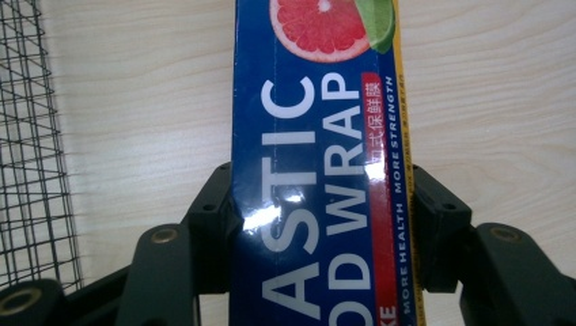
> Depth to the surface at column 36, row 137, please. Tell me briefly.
Its depth is about 184 mm.
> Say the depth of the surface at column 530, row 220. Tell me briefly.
216 mm.
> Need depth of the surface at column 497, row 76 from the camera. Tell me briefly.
222 mm.
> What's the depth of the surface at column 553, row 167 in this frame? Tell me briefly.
The surface at column 553, row 167 sits about 221 mm away.
